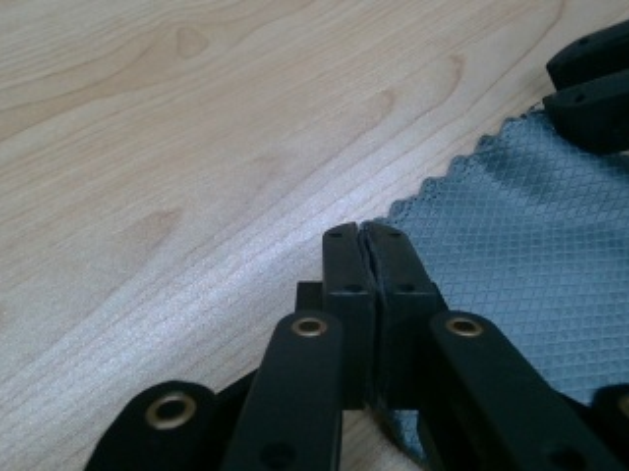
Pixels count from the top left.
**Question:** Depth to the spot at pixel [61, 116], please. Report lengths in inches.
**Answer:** 5.3in

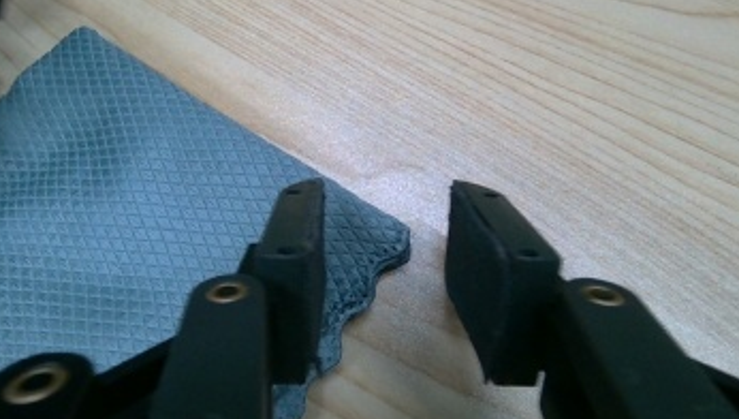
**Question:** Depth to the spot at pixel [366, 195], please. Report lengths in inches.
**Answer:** 4.7in

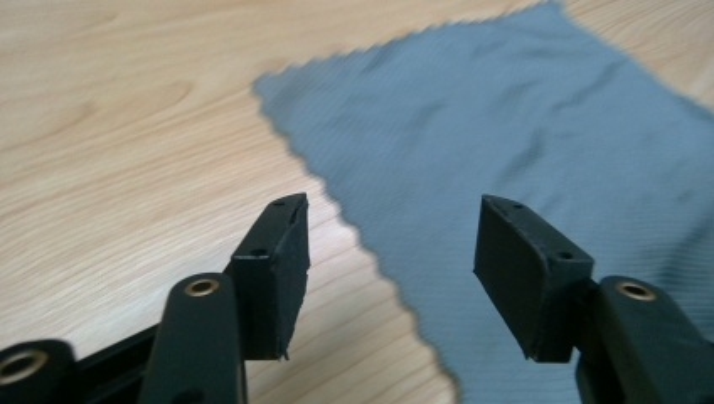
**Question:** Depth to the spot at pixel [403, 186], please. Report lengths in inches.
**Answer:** 6.5in

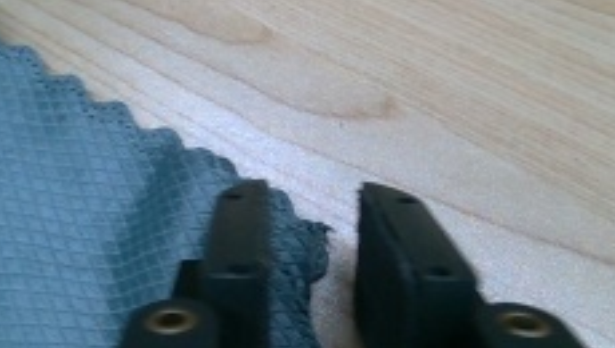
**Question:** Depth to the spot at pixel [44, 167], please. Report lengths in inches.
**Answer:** 4.1in

